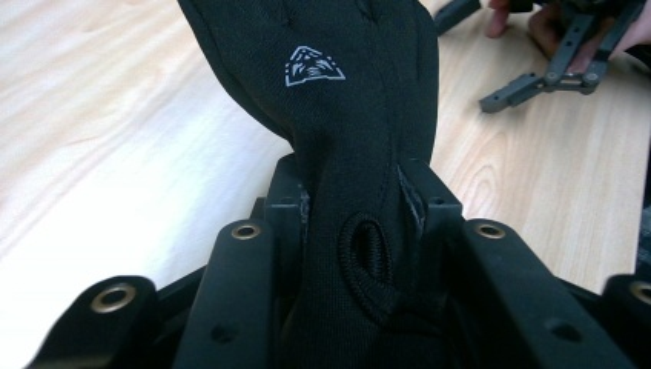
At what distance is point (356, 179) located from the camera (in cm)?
9.0

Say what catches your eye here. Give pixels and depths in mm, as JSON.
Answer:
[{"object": "white three-cornered logo", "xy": [313, 65], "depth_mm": 102}, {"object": "black glove", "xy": [338, 116], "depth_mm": 97}, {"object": "wooden table", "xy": [115, 116], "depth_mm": 214}]

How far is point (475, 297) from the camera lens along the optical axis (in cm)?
6.7

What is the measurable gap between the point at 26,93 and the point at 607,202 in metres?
0.41

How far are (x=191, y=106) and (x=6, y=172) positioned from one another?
10.8 cm

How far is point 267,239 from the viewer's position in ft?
0.24

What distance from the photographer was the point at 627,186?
263 millimetres

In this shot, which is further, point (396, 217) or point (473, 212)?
point (473, 212)

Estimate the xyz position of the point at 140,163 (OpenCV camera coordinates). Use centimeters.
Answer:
(-11.4, -1.3, 20.3)

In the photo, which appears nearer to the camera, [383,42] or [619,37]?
[383,42]

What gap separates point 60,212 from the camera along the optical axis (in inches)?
7.23

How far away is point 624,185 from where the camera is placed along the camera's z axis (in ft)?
0.86

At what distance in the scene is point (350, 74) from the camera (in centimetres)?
10.2

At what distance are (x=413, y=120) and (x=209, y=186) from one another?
13.6 cm

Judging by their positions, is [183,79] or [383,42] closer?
[383,42]

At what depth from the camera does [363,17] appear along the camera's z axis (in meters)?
0.12

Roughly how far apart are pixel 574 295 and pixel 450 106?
0.22m

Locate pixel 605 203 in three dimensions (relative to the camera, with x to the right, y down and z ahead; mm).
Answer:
(213, 14, 252)
